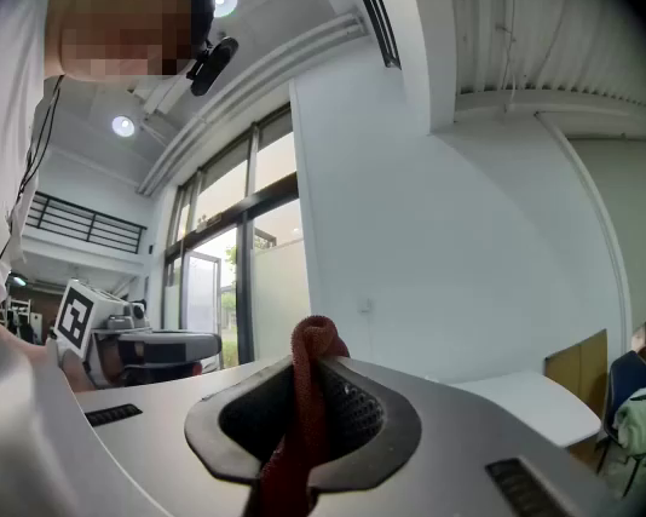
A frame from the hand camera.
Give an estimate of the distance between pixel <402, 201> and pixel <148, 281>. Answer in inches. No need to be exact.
My estimate is 167 in.

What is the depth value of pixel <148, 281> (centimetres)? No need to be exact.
The depth is 265 cm.

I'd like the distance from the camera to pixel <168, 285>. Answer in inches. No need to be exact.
Somewhere near 109 in.

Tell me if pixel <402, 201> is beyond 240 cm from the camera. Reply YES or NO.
NO

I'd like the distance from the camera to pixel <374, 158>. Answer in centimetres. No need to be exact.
I'd estimate 126 cm.

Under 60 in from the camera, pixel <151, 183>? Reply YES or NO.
NO

